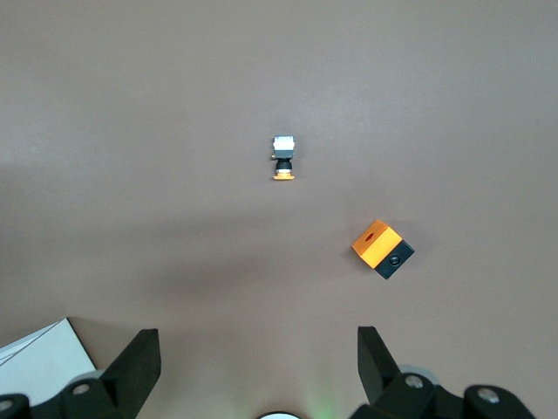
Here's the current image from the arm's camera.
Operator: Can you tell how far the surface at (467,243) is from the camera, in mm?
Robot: Maybe 647 mm.
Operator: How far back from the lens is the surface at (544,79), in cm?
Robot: About 59.8 cm.
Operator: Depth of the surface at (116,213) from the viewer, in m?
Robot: Its depth is about 0.641 m.
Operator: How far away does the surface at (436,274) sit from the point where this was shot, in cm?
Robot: Around 65.8 cm.
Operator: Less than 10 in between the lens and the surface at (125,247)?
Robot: no
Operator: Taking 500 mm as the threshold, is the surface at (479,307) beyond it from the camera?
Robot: yes
